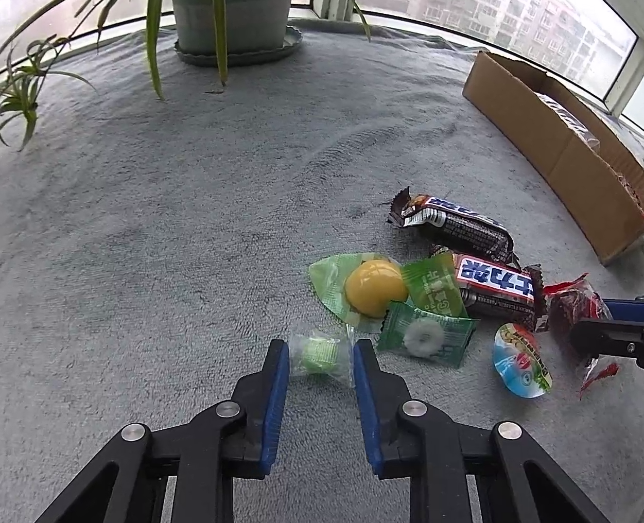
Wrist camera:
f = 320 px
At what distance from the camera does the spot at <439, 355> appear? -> Approximately 0.134 m.
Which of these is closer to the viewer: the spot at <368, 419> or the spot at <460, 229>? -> The spot at <368, 419>.
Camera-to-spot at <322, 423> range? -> Approximately 0.116 m.
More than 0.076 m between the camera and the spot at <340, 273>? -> Yes.
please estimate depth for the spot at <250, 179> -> Approximately 0.184 m.
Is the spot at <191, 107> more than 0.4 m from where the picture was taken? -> No.
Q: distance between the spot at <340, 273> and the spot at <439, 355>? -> Approximately 0.062 m.
